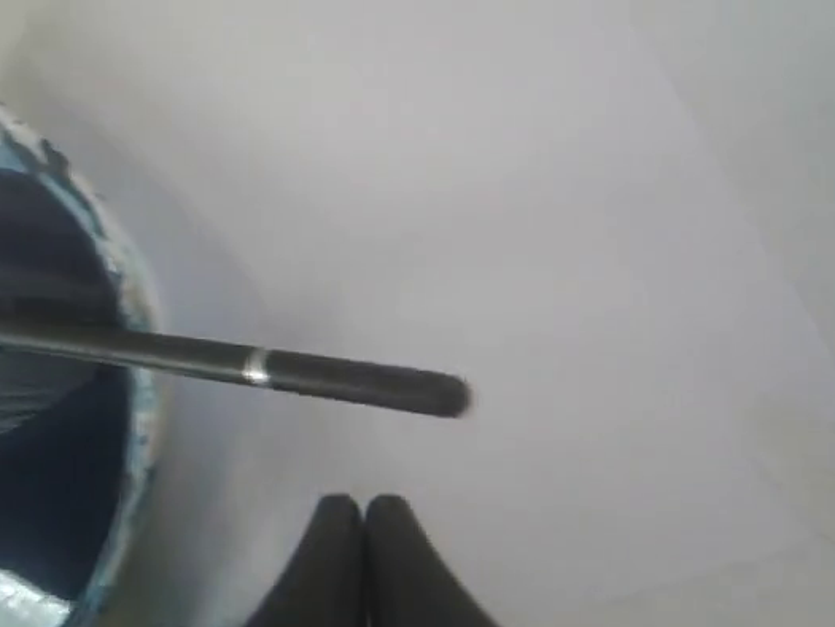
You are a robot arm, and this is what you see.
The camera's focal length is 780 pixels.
[request] For alignment with the black handle near column 433, row 393, how should the TCP move across and up or down in its own frame, in centimeters? Digits only. Positive means right and up.
[reply] [1.5, 1.4]
[request] how much further forward from the fingertips to the black handle near column 433, row 393
Use centimeters. Digits only.
[reply] 3.4
